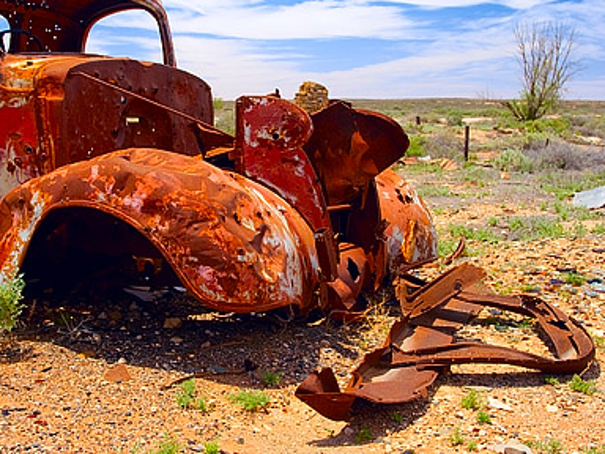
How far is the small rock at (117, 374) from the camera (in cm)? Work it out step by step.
Edges: (103, 375), (131, 376)
Real size ≈ 12.2 cm
Apparent size = √((131 - 103)² + (376 - 375)²) = 28 px
Focal length ≈ 770 px
Distance = focal length · real size / apparent size = 770 · 12.2 / 28 = 335.5 cm
